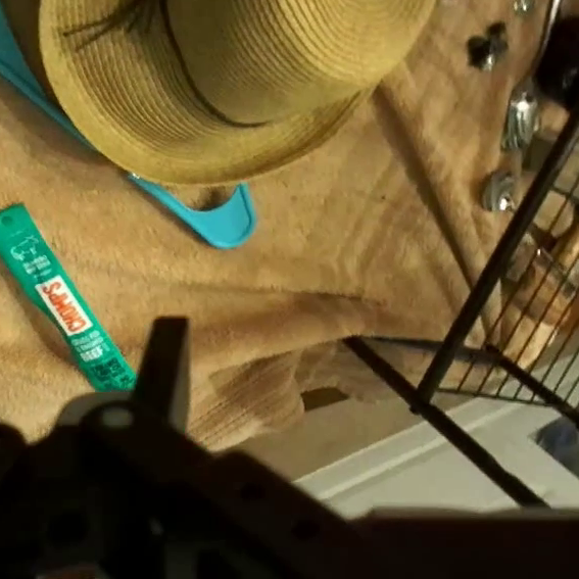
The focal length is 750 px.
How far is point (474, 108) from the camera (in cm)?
67.1
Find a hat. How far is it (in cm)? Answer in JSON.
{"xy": [235, 4], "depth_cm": 38.9}
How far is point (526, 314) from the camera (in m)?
0.859
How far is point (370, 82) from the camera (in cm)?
44.2
